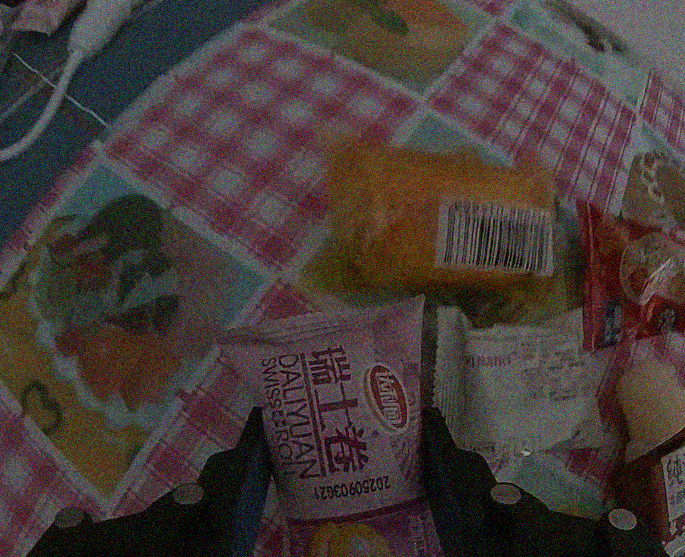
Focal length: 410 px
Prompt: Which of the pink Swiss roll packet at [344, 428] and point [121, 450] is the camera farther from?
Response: Point [121, 450].

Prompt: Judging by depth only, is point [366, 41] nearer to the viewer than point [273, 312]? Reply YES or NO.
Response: NO.

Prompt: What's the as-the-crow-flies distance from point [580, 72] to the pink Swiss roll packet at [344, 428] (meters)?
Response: 0.28 meters.

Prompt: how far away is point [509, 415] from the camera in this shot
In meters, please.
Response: 0.13 meters.

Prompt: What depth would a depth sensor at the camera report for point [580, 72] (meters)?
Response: 0.23 meters.

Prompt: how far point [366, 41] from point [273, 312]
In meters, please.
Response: 0.18 meters.

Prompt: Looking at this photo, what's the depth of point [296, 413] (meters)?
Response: 0.10 meters.

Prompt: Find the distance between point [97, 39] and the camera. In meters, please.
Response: 0.20 meters.

